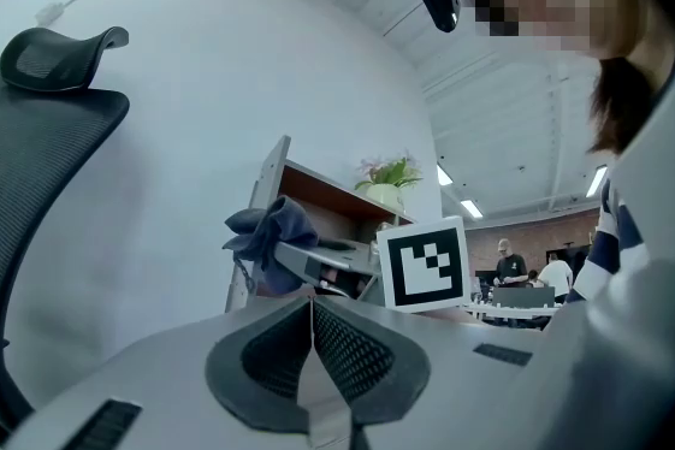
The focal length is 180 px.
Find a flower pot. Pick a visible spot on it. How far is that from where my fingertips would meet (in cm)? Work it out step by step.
Where the fingertips would meet: at (327, 287), depth ≈ 11.0 cm
Flower pot: at (383, 193), depth ≈ 46.9 cm
Forward = object depth - fingertip depth = 46.9 - 11.0 = 35.9 cm
Right of the fingertips ≈ 17.6 cm
Down from the fingertips ≈ -8.4 cm
Straight-line distance = √(forward² + right² + down²) = √(35.9² + 17.6² + (-8.4)²) = 40.9 cm
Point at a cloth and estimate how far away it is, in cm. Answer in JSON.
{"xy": [260, 229], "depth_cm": 19.2}
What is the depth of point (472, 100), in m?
1.546
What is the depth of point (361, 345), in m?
0.063
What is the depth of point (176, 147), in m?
0.327
